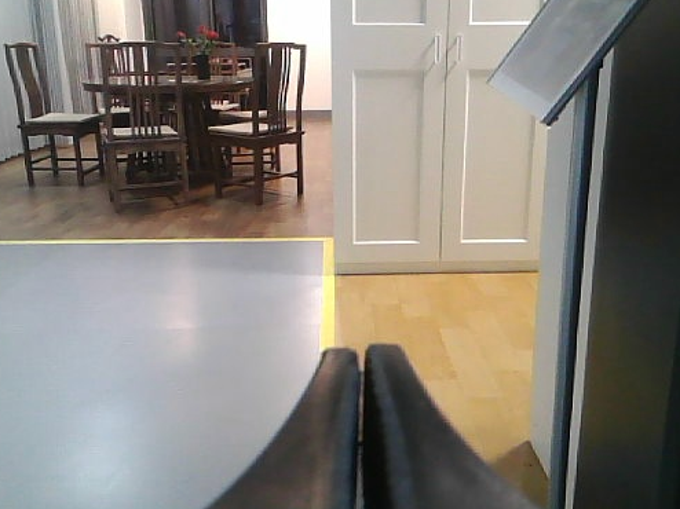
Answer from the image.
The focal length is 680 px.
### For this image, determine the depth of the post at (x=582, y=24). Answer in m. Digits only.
0.69

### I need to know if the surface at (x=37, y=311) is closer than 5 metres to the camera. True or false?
True.

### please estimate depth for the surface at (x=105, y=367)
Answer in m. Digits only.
2.28

